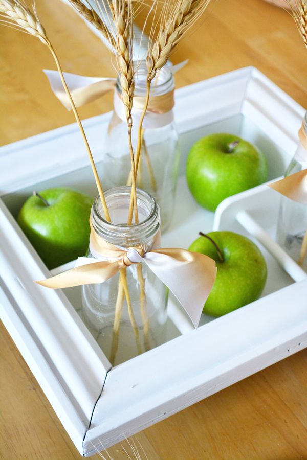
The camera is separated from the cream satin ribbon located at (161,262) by 52.9 centimeters.
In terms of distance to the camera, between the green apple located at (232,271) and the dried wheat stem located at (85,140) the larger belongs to the green apple.
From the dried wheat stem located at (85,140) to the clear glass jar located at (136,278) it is 13.7 centimeters.
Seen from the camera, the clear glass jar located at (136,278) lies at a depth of 57.0 centimeters.
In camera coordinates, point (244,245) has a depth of 67.5 centimeters.
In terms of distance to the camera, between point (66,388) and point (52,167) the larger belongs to point (52,167).
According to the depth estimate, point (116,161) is 73.9 centimeters from the camera.
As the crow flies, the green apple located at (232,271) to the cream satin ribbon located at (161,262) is 14.0 centimeters.
